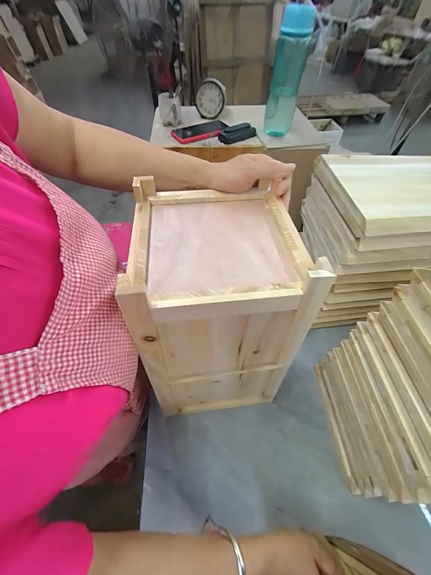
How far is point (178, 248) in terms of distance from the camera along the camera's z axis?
0.298 metres

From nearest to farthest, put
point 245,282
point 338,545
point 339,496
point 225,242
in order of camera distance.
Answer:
point 245,282 → point 225,242 → point 338,545 → point 339,496

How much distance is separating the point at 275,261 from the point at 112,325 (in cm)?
19.7

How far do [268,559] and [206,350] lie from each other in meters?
0.280

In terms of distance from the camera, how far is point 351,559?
384mm

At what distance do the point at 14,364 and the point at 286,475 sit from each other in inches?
21.65

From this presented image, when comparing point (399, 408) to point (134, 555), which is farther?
point (399, 408)

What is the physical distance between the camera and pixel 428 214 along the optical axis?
386 millimetres

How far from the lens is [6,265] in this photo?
16.4 cm

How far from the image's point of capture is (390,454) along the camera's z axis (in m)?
0.367

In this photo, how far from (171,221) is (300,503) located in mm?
578

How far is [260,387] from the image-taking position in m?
0.502

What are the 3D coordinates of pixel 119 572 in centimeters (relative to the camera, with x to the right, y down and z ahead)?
(-9.5, 28.2, 23.0)

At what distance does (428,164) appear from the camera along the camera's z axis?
48.2 cm

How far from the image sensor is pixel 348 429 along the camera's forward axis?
1.542 feet

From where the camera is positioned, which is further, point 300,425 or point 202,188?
point 300,425

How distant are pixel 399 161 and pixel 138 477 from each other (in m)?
1.387

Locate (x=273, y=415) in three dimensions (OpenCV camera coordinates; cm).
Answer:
(14.0, 30.8, 55.9)

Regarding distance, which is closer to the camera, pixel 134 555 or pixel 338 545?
pixel 134 555

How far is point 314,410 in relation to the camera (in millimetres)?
562

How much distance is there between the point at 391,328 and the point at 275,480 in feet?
1.262

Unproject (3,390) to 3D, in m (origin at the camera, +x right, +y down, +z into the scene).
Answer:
(-0.136, 0.066, 0.149)

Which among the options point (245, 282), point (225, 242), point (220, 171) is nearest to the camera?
point (245, 282)
